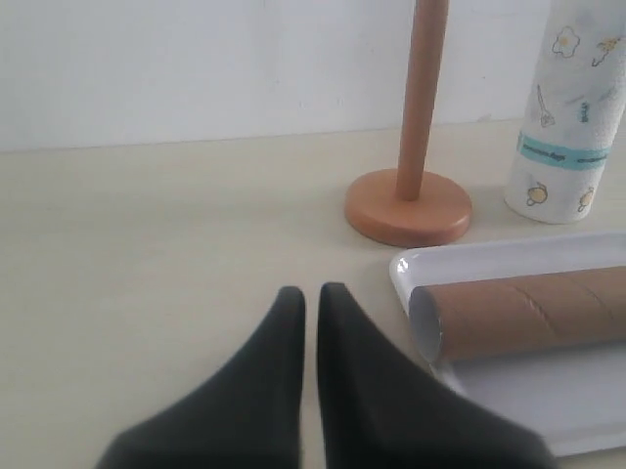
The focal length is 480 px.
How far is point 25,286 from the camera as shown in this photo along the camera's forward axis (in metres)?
0.415

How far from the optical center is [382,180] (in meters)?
0.525

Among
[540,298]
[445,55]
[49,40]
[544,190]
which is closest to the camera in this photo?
[540,298]

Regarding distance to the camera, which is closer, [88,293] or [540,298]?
[540,298]

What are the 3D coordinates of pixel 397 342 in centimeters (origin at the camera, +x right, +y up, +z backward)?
(6.3, -9.5, -35.4)

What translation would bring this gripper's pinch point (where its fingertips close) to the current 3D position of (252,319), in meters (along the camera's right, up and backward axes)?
(-0.047, -0.052, -0.256)

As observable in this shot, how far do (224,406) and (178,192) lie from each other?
1.670 ft

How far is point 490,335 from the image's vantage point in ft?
0.999

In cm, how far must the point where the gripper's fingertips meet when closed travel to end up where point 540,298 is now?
24.6

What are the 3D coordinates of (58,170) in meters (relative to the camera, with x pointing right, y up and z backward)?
(-0.314, 0.053, -0.604)

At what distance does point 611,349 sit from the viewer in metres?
0.345

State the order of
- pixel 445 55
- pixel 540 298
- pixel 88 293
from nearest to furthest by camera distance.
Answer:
pixel 540 298 < pixel 88 293 < pixel 445 55

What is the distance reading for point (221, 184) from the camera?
567mm

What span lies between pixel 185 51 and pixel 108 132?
155mm

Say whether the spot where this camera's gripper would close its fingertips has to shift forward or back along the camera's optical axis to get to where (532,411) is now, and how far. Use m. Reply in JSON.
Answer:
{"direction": "forward", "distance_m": 0.184}

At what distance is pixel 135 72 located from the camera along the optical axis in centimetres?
61.1

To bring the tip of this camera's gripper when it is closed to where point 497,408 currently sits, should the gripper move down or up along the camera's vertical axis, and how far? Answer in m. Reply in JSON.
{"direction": "down", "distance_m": 0.092}

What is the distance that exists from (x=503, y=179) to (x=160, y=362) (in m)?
0.425

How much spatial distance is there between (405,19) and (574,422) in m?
0.498

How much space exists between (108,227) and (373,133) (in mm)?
379

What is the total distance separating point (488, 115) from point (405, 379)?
2.304ft

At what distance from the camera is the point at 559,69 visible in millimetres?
426

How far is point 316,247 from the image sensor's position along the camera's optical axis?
456 millimetres

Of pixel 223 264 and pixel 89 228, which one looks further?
pixel 89 228

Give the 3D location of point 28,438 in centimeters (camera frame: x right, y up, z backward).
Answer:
(-17.1, -13.6, -29.4)

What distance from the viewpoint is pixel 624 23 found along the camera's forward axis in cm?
38.7

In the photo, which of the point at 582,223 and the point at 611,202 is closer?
the point at 582,223
